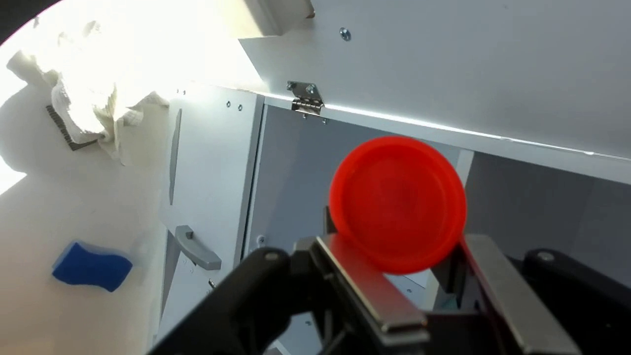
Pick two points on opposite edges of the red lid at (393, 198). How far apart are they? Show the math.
True size ≈ 4.7 cm
Opposite edges: (345, 157), (452, 249)
Apparent size = √((452 - 345)² + (249 - 157)²) = 141 px
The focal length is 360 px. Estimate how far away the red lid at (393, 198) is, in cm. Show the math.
Depth = focal length · true size / apparent size = 360 · 4.7 / 141 = 12.0 cm
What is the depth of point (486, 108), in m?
0.203
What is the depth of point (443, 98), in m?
0.220
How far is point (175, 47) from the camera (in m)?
0.662
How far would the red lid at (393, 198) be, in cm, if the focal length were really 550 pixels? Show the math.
Depth = focal length · true size / apparent size = 550 · 4.7 / 141 = 18.3 cm
